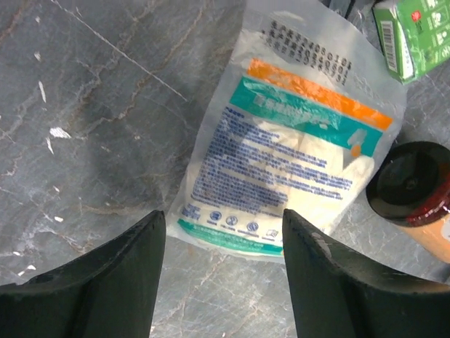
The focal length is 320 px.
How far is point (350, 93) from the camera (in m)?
0.14
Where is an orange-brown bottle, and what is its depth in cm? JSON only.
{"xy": [426, 196], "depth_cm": 14.4}
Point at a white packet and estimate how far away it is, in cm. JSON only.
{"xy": [302, 124], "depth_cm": 13.8}
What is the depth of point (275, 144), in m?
0.14
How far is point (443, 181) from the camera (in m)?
0.14
